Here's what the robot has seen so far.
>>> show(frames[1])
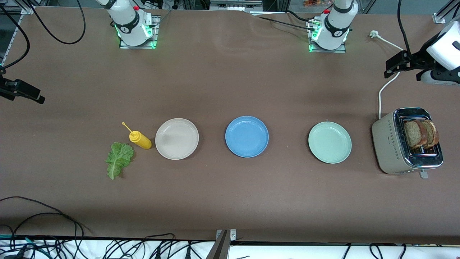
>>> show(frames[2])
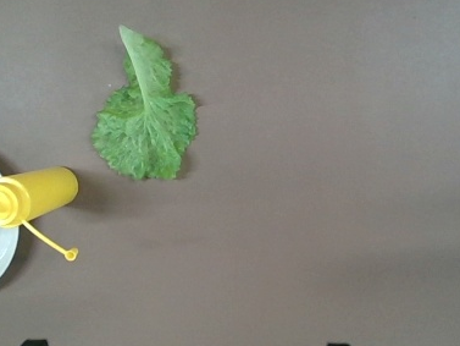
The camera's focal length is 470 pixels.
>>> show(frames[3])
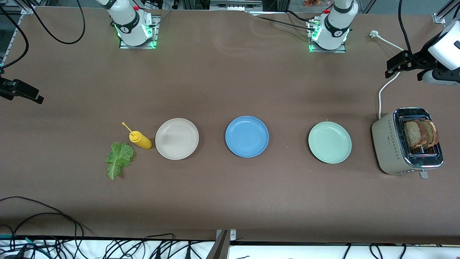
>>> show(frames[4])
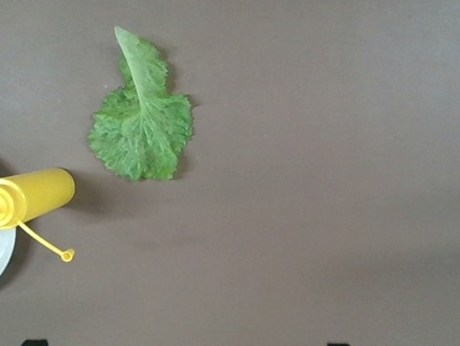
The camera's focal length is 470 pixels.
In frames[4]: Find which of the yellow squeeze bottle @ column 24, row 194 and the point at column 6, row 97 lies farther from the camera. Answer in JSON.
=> {"answer": "point at column 6, row 97"}
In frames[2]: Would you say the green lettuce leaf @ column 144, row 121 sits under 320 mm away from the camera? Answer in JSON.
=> {"answer": false}
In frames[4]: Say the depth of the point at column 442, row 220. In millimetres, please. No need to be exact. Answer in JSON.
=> {"answer_mm": 558}
